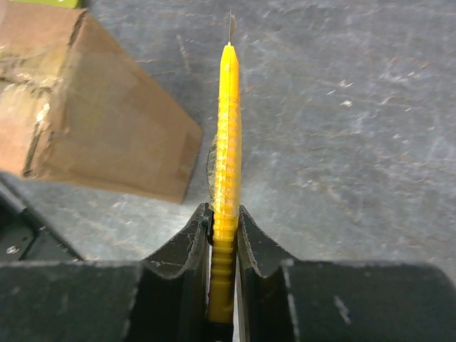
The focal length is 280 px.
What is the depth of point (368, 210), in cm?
29.9
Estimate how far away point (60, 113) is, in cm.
15.8
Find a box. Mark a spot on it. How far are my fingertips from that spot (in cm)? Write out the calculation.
Where the fingertips would meet: at (223, 210), depth ≈ 14.9 cm
Box: at (87, 121), depth ≈ 17.8 cm
Ahead = object depth − fingertip depth = 17.8 − 14.9 = 2.9 cm
Right of the fingertips ≈ -8.7 cm
Down from the fingertips ≈ -5.3 cm
Straight-line distance = √(ahead² + right² + down²) = √(2.9² + (-8.7)² + (-5.3)²) = 10.6 cm
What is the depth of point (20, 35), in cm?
16.7
